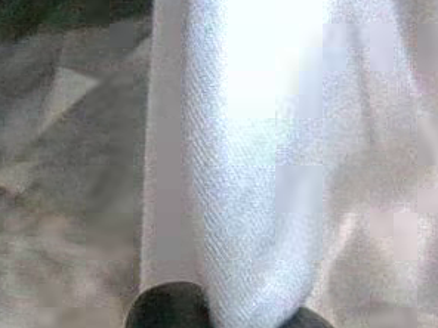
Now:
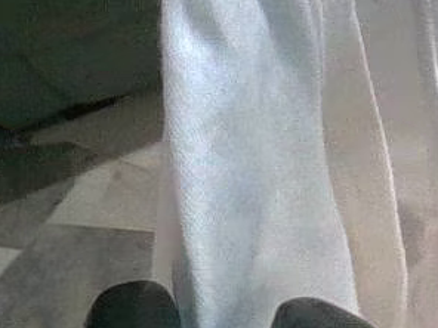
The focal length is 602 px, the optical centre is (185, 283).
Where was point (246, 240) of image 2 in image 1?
moved
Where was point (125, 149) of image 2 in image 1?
out of view
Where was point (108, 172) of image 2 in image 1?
hidden
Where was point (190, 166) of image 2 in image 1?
moved
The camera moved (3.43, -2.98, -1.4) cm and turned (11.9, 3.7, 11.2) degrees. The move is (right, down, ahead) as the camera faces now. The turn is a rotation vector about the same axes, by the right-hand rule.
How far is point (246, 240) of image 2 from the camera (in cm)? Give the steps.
Same point in image 1: it moved, so can't triangulate
Depth: about 10.4 cm
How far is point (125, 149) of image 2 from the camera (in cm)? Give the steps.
Same point in image 1: out of view, so can't triangulate
Depth: about 104.9 cm
